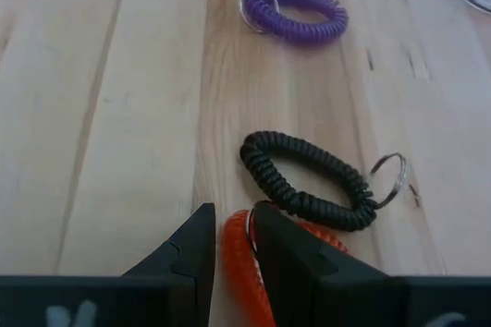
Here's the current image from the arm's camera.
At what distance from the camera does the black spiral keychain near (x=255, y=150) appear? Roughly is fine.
5 inches.
